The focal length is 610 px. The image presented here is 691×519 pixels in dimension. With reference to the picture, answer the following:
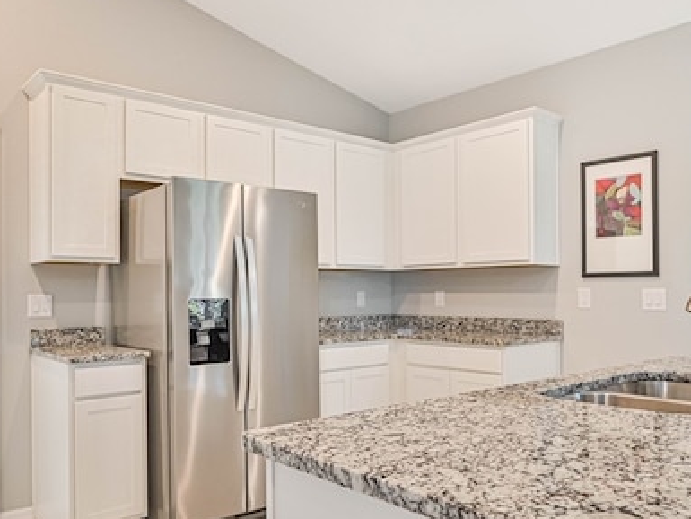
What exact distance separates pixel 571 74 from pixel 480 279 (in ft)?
4.64

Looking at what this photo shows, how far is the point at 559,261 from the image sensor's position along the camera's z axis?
4.02 m

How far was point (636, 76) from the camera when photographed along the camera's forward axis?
3.78 metres

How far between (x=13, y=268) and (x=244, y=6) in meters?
2.10

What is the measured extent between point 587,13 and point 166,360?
2940 millimetres

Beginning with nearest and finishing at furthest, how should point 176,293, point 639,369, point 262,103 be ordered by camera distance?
1. point 639,369
2. point 176,293
3. point 262,103

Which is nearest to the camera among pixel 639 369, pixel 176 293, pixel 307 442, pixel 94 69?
pixel 307 442

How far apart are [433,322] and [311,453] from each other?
12.3 ft

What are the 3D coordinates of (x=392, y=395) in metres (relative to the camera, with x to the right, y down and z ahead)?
(0.31, 0.93, 4.13)

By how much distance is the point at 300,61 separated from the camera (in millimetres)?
4415

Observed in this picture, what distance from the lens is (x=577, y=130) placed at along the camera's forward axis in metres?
4.02

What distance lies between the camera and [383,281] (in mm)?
4921

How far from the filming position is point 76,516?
260cm

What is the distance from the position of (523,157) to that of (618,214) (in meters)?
0.64

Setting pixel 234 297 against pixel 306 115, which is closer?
pixel 234 297

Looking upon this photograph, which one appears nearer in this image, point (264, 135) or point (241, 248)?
point (241, 248)

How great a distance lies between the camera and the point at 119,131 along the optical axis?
10.4 feet

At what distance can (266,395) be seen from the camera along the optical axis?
3159 mm

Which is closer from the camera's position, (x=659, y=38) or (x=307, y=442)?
(x=307, y=442)

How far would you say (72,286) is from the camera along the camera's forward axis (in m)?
3.24

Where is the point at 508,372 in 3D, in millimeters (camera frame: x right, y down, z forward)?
(940, 665, 3614)

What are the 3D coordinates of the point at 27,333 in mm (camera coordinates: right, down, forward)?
(-1688, 389, 3076)

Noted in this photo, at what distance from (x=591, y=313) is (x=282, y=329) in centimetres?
193
